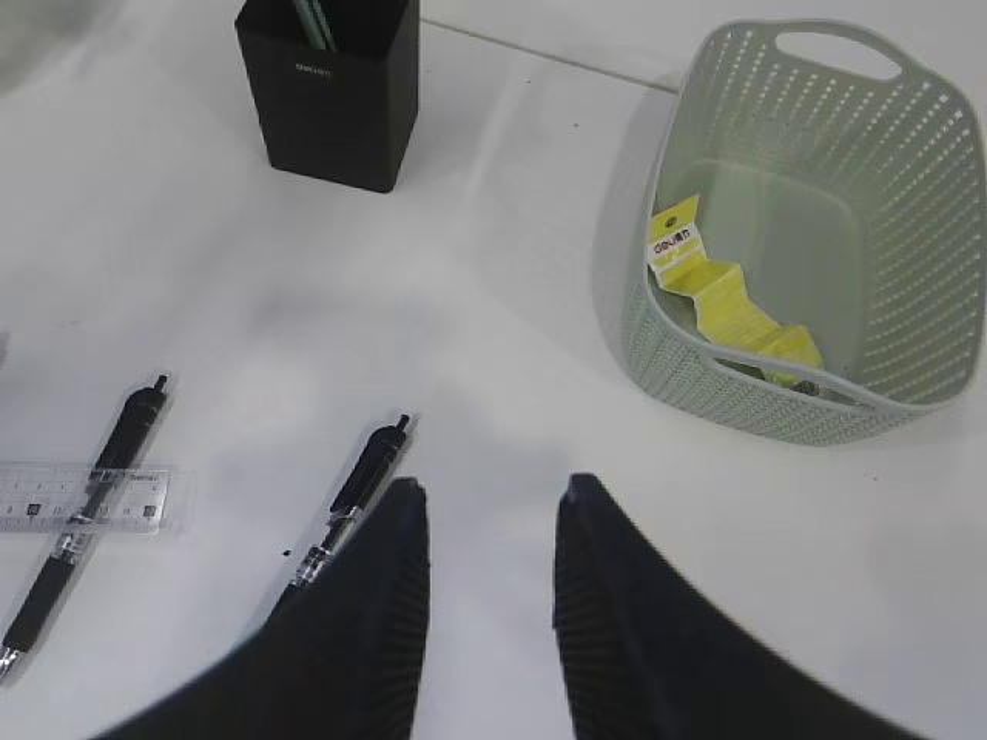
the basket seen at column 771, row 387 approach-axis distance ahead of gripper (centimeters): 18.7
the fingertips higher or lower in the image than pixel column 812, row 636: higher
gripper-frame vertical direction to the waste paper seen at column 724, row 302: down
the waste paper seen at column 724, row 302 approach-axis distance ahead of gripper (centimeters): 28.8
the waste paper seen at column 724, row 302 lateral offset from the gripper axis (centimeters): right: 13.6
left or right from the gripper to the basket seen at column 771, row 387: right
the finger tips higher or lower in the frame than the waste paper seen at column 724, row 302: lower
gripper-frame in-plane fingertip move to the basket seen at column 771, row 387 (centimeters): right: 12.6, down: 8.1
